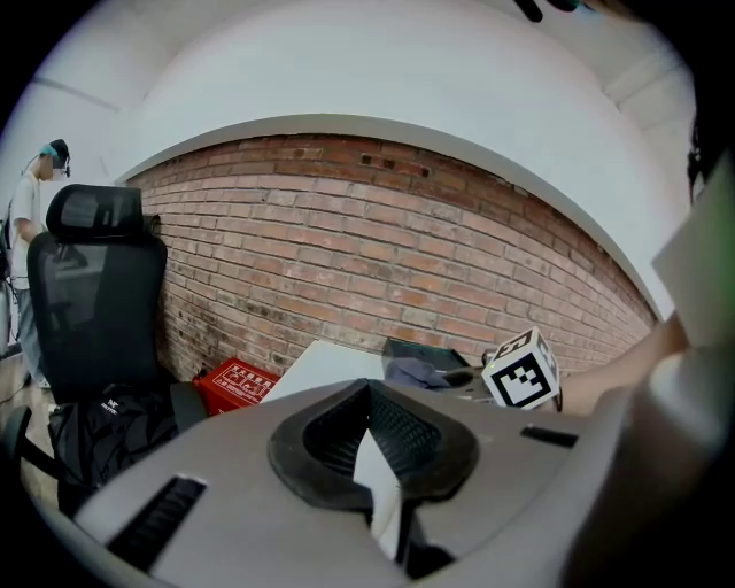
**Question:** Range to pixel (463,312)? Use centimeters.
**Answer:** Looks like 53.8 cm.

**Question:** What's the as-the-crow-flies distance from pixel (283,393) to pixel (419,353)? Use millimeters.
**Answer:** Somewhere around 384 mm.

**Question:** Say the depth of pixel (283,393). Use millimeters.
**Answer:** Around 314 mm.

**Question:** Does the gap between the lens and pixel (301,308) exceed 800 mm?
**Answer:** nope

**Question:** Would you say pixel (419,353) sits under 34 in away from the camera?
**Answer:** yep

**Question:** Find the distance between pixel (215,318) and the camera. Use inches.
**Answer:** It's about 24.4 in away.

